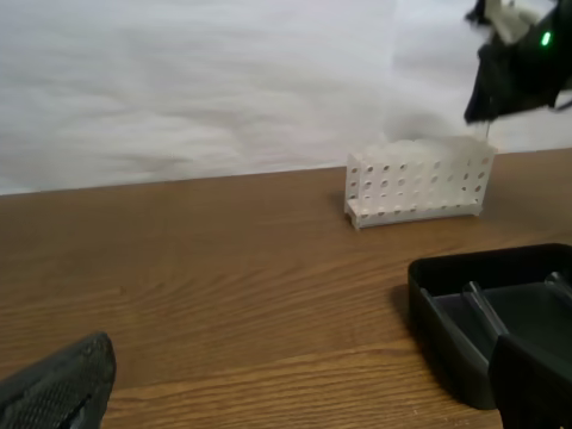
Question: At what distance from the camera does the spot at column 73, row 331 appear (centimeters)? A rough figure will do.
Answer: 34 centimeters

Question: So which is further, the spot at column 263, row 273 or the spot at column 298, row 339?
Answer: The spot at column 263, row 273

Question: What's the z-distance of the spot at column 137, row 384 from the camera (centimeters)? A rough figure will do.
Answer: 30 centimeters

